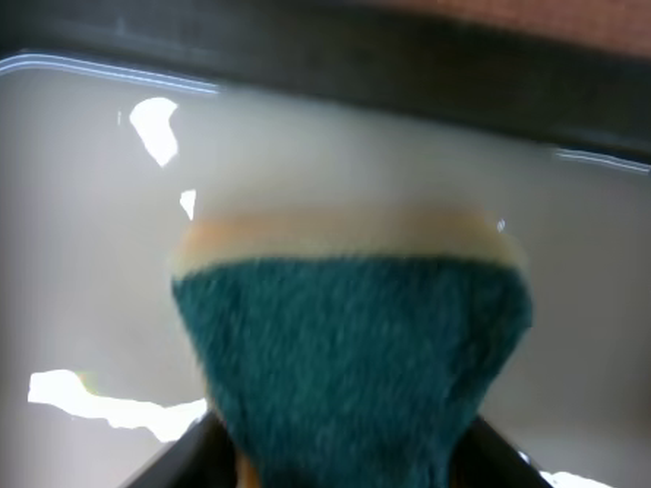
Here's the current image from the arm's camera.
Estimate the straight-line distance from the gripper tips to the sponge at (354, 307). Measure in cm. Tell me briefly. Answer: The sponge at (354, 307) sits 3.3 cm from the gripper's fingertips.
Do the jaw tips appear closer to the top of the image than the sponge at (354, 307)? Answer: No.
